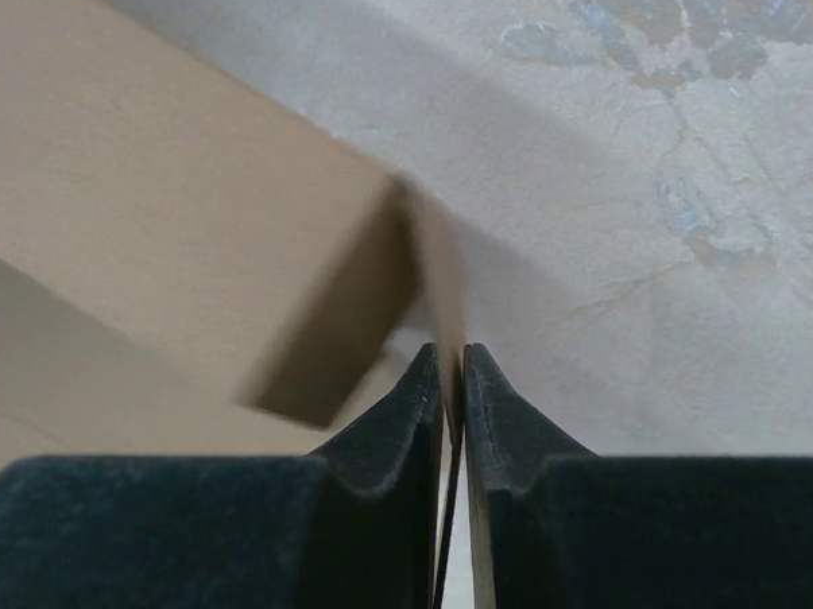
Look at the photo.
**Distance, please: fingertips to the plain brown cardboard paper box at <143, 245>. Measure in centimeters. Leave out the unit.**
7.6

